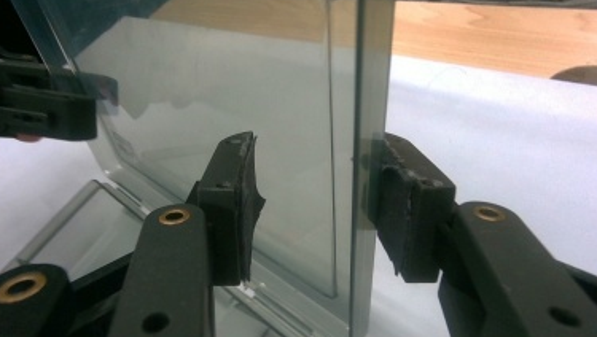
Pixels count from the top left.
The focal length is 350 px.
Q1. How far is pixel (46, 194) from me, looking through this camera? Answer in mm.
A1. 303 mm

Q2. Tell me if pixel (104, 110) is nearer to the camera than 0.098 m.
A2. No

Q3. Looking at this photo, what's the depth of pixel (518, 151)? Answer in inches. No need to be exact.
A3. 8 in

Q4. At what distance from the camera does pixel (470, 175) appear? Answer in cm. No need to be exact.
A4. 19 cm

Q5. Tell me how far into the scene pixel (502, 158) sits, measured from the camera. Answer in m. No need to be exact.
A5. 0.19 m

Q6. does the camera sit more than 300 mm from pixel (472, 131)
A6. No

